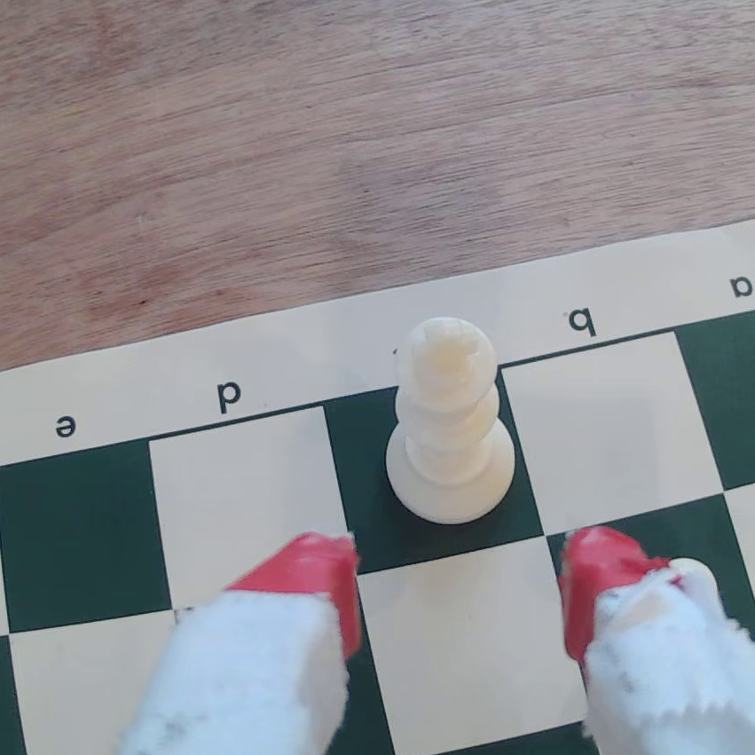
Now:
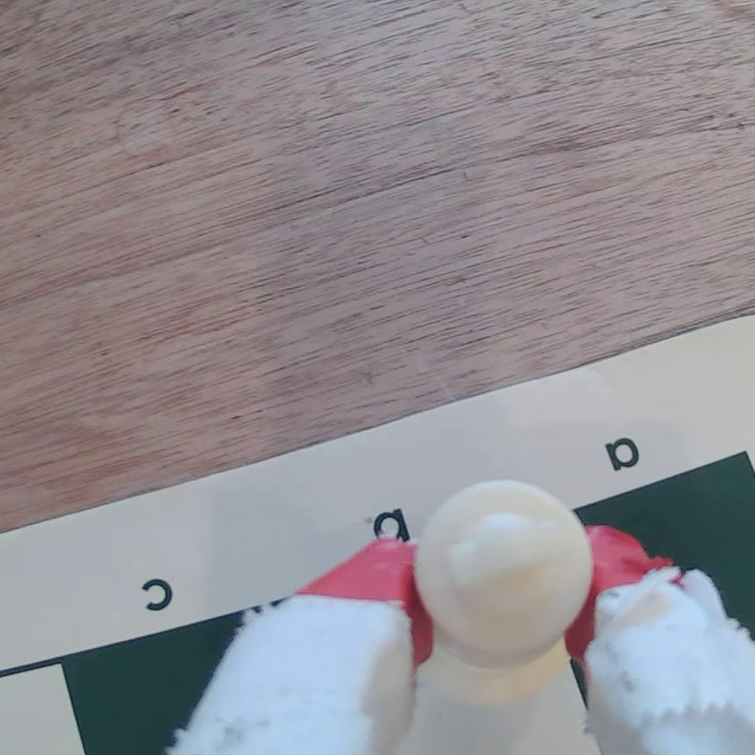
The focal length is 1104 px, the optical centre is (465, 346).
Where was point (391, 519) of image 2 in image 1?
[581, 314]
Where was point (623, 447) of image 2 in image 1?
[741, 282]
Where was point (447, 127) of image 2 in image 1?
[621, 62]
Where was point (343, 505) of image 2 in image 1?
[546, 303]
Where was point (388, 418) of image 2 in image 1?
[578, 249]
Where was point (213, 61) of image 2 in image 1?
out of view
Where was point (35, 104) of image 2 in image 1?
[301, 15]
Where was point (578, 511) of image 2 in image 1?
[708, 322]
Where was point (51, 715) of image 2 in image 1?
[308, 445]
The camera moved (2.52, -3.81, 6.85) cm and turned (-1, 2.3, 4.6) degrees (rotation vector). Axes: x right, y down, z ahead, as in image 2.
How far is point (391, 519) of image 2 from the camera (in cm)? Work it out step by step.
Same point in image 1: (581, 314)
Lens distortion: small
Without the rotation = (581, 314) rotated by (1, -2.3, -4.6) degrees = (533, 287)
Shift in y = 287 - 519 = -232 px
Pixels from centre = 287 - 346 = -59 px
Depth = (focal length * move down - pixels from centre * move ahead) / shift = (1104 * (-3.81) - (-59) * 6.85) / (-232) = (-4206.24 - (-404.15)) / (-232) = -3802.09 / (-232) = 16.4 cm
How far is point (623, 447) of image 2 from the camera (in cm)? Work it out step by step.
Same point in image 1: (741, 282)
Lens distortion: too large to triangulate
Depth: about 16.8 cm
